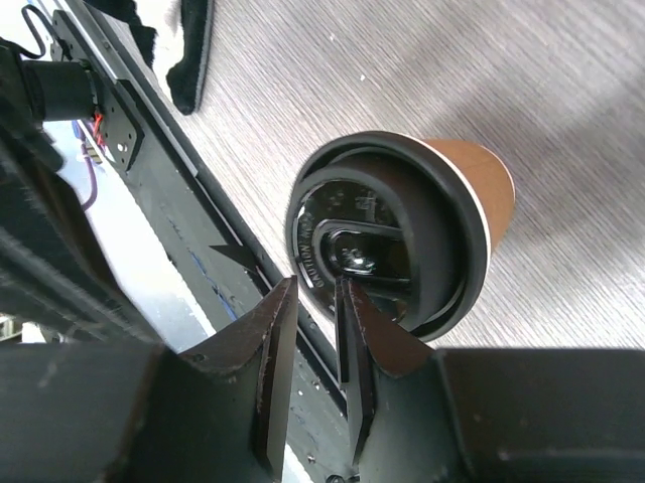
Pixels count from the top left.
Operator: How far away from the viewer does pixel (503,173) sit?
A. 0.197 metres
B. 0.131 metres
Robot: A
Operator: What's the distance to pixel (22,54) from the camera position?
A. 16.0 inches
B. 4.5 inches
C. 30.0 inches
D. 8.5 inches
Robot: A
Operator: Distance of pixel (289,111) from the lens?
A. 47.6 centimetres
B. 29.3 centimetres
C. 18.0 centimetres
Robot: B
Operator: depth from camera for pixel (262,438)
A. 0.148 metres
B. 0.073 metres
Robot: B
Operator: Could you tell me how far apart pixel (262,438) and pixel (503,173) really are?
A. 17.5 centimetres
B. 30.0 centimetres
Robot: A
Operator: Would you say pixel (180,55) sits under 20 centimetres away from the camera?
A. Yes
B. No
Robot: B
